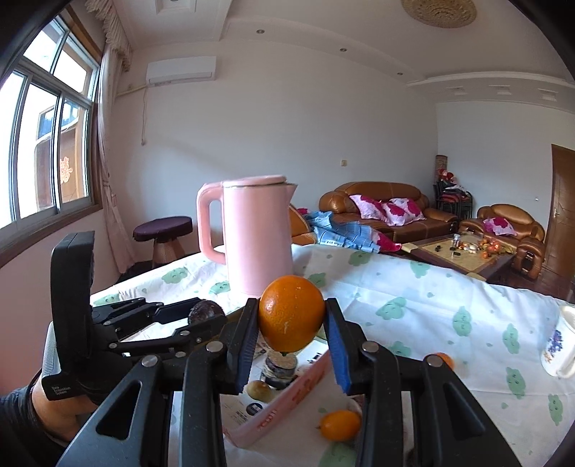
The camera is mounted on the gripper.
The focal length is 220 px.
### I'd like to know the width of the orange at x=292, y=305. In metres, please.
0.033 metres

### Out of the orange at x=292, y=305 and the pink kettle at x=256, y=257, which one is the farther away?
The pink kettle

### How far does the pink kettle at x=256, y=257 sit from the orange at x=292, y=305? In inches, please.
11.9 inches

